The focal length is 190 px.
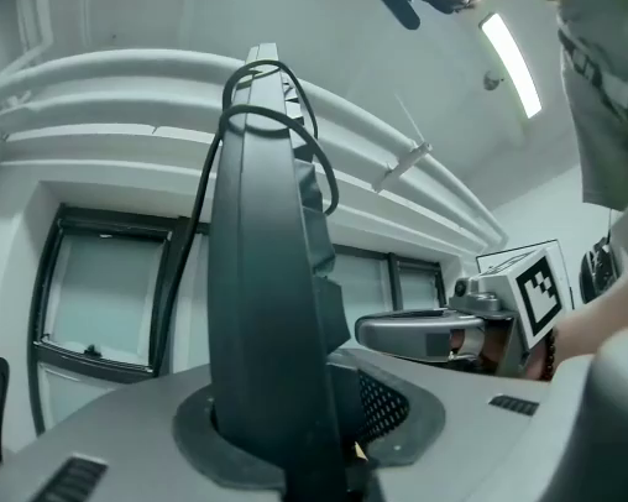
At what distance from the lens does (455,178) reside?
1.035 m

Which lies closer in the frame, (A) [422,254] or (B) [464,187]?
(B) [464,187]

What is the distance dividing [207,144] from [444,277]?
2495 millimetres

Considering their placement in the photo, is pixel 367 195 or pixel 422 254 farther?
pixel 422 254

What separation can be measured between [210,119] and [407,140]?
2.987ft

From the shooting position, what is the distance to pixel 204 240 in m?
1.068

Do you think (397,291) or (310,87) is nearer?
(310,87)

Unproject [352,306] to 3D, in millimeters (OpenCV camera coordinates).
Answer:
(302, 426, 1383)

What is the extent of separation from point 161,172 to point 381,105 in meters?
2.024

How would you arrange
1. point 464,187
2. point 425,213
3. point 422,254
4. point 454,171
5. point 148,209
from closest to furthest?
point 148,209
point 464,187
point 425,213
point 422,254
point 454,171

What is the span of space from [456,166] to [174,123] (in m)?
3.261

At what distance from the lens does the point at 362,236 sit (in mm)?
1322

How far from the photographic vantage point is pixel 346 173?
0.991m

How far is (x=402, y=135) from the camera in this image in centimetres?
78.9

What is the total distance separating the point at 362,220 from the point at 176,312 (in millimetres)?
1287

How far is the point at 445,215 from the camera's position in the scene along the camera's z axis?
139.5cm

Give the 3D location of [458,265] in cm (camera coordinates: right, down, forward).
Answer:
(161.5, 14.9, 177.8)

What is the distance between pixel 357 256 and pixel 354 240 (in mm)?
217

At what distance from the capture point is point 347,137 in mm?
852

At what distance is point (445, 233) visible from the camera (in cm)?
169.3

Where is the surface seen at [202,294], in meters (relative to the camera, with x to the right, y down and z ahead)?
(-0.654, 0.254, 0.970)

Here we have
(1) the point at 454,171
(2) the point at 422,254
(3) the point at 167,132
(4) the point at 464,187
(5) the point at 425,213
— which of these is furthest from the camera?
(1) the point at 454,171

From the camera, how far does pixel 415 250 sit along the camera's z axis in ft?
5.316
